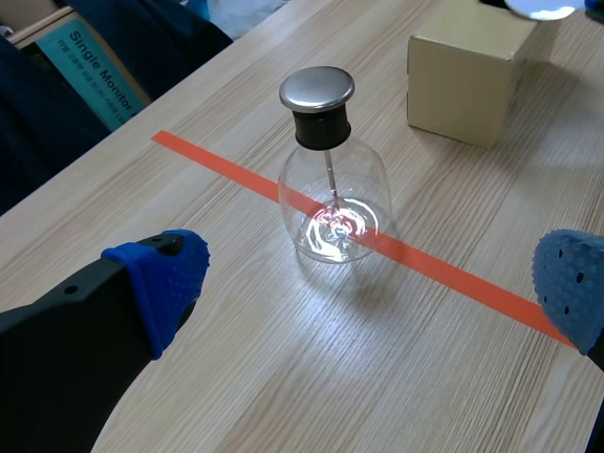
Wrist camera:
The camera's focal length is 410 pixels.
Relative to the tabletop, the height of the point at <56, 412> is 10 inches.
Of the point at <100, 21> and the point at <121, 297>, the point at <121, 297> is higher.
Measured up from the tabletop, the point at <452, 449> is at 0 inches.
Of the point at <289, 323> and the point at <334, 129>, the point at <334, 129> is higher.
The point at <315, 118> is 6 inches above the tabletop.
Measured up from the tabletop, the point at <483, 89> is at 3 inches.
